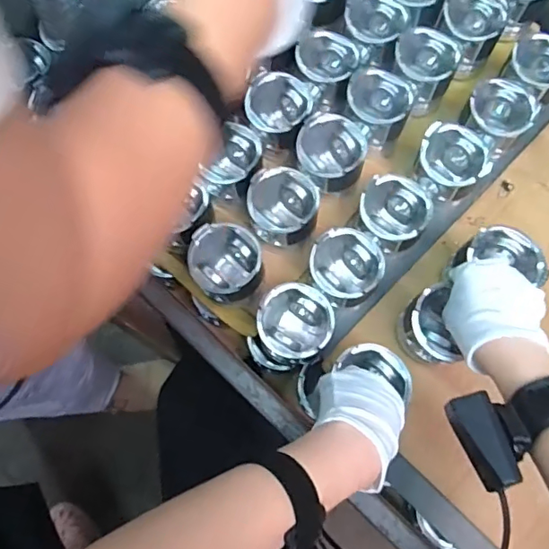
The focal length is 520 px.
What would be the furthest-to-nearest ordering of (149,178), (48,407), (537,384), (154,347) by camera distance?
1. (154,347)
2. (48,407)
3. (537,384)
4. (149,178)

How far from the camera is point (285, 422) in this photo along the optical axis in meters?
0.445

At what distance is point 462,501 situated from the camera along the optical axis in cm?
58.6

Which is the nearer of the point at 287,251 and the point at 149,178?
the point at 149,178

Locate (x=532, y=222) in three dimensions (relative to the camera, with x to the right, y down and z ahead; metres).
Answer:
(0.330, -0.066, 0.666)

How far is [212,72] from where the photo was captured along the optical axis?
0.247 meters

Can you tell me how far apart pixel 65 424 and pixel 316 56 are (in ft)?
2.764

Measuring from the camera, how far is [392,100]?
677 mm

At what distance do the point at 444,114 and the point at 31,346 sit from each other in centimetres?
71.5

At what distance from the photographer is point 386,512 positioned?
0.423 m

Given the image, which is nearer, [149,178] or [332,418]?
[149,178]

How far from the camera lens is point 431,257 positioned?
65.5 cm

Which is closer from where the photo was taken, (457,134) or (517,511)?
(517,511)

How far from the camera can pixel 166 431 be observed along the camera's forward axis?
66.9cm

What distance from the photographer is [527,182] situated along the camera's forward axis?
0.679 metres

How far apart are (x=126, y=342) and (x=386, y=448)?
0.738 metres

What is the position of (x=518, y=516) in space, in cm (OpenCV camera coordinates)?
(26.6, 26.3, 56.8)

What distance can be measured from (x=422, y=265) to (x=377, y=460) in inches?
12.63

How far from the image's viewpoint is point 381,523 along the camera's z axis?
42.0 cm

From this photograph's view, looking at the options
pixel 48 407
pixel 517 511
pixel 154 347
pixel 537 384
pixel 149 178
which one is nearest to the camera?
pixel 149 178

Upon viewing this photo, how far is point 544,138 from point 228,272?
456 mm

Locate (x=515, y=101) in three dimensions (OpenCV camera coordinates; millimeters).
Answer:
(302, -216, 653)

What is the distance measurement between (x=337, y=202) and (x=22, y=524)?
1.996 feet
